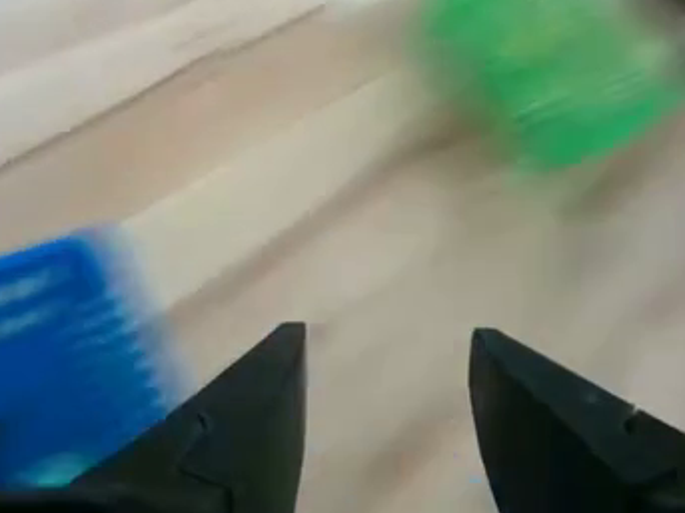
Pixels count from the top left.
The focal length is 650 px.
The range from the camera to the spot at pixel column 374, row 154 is 36.6 centimetres.
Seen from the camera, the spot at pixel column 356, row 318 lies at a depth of 32.2 centimetres.
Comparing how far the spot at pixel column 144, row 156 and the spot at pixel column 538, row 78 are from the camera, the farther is the spot at pixel column 538, row 78.
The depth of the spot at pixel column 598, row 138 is 40.3 centimetres.
